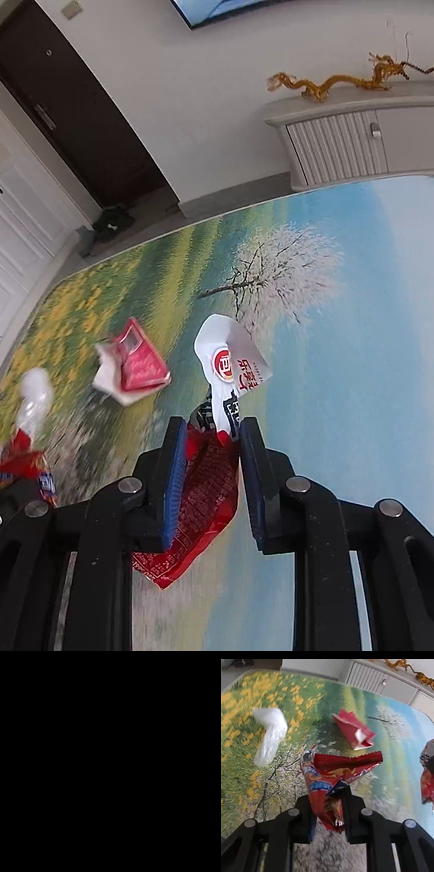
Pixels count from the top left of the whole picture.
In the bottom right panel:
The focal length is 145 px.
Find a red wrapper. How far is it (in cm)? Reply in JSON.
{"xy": [355, 731], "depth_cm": 20.1}
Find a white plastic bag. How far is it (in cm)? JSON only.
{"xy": [270, 734], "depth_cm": 16.3}
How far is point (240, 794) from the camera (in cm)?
13.2
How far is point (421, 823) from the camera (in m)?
0.156
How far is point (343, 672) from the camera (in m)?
1.030
